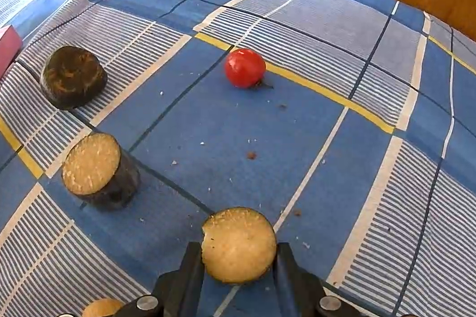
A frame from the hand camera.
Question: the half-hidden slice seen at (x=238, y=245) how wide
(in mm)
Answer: Probably around 31 millimeters.

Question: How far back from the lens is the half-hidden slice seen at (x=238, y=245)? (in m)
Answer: Around 0.109 meters.

